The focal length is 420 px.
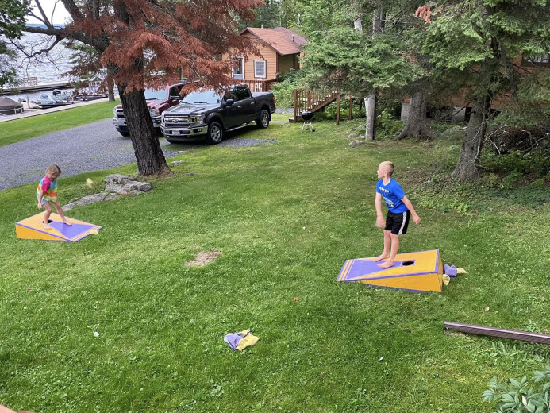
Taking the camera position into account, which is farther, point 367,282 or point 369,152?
point 369,152

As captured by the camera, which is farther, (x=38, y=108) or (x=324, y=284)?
(x=38, y=108)

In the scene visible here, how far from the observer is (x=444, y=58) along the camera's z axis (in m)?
6.09

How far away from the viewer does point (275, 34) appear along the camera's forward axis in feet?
104

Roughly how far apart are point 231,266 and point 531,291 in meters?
3.62

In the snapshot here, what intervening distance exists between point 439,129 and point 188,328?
1212 cm

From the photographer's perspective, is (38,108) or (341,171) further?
(38,108)

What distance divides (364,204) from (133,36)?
519 cm

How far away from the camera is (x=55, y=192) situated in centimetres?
702

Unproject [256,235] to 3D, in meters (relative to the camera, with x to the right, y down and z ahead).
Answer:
(-0.28, 0.46, 6.67)

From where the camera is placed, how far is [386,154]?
1165 centimetres

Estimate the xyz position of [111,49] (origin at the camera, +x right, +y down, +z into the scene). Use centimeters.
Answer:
(-301, -290, 793)

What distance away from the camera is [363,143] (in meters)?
13.1

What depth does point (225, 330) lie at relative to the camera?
4.31 meters

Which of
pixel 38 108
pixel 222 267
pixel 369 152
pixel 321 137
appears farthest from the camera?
pixel 38 108

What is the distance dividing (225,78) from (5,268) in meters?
5.02

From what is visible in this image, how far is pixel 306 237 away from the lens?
6.50m

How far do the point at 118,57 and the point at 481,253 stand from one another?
686cm

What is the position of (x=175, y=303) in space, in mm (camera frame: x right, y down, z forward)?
(-1128, 1109, 4863)

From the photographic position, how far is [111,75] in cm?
879

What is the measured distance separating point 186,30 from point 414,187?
584cm

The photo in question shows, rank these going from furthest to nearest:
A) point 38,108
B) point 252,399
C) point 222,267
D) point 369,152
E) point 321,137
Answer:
point 38,108 → point 321,137 → point 369,152 → point 222,267 → point 252,399

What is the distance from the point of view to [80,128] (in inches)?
799
